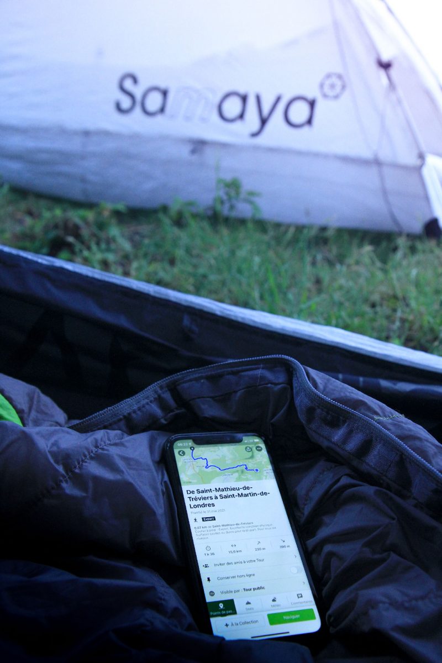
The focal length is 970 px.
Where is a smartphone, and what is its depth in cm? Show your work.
Pixel: (239, 537)
Edge pixels: (203, 434), (275, 637)
Apparent span = √((275 − 203)² + (637 − 434)²) = 215 px
Real span ≈ 13.0 cm
Distance = focal length × real span / apparent span = 970 × 13.0 / 215 = 58.7 cm
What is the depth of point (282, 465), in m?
0.628
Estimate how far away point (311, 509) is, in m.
0.598
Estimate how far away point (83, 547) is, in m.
0.556
